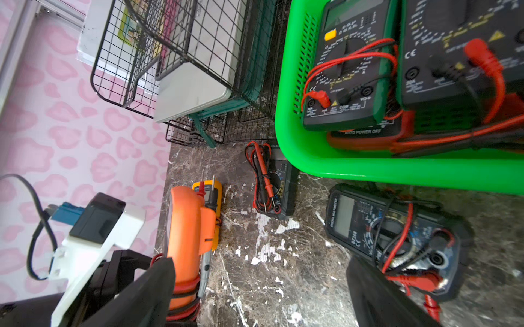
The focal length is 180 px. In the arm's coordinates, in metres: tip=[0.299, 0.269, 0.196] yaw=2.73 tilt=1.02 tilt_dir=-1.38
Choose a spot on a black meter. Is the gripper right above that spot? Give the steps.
Black meter: at (355, 209)
Going straight down, the gripper lands at: (355, 248)
Gap right in the picture: about 0.008 m
Gap up in the picture: about 0.037 m
Picture right, in the arm's axes = (cos(yaw), sin(yaw)) = (cos(2.73), sin(2.73)) = (-0.916, 0.400)
Picture up, in the arm's axes = (-sin(yaw), cos(yaw)) = (-0.400, -0.916)
Move = gap right * picture right + gap up * picture up = 0.008 * (-0.916, 0.400) + 0.037 * (-0.400, -0.916) = (-0.022, -0.031) m
New position = tip + move = (0.299, 0.269) + (-0.022, -0.031) = (0.277, 0.238) m
Distance to move = sqrt((-0.022)^2 + (-0.031)^2) = 0.038 m
Lined up (within 0.02 m)? 0.038 >= 0.02, so no
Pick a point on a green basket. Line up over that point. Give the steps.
Green basket: at (439, 170)
Going straight down, the gripper lands at: (355, 248)
Gap right in the picture: about 0.079 m
Gap up in the picture: about 0.052 m
Picture right, in the arm's axes = (cos(yaw), sin(yaw)) = (cos(2.73), sin(2.73)) = (-0.916, 0.400)
Picture up, in the arm's axes = (-sin(yaw), cos(yaw)) = (-0.400, -0.916)
Move = gap right * picture right + gap up * picture up = 0.079 * (-0.916, 0.400) + 0.052 * (-0.400, -0.916) = (-0.093, -0.016) m
New position = tip + move = (0.299, 0.269) + (-0.093, -0.016) = (0.206, 0.253) m
Distance to move = sqrt((-0.093)^2 + (-0.016)^2) = 0.094 m
Lined up before the move (within 0.02 m)? 0.094 >= 0.02, so no
